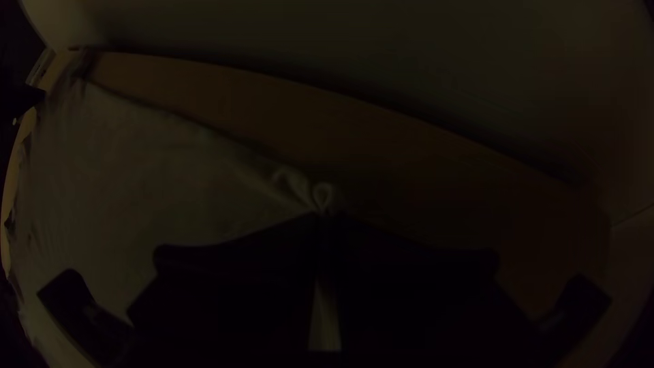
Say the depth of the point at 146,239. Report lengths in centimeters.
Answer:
9.7
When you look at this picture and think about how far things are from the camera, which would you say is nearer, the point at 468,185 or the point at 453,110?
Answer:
point at 468,185
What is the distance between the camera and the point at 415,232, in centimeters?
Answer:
10.7
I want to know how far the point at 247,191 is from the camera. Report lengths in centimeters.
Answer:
10.7
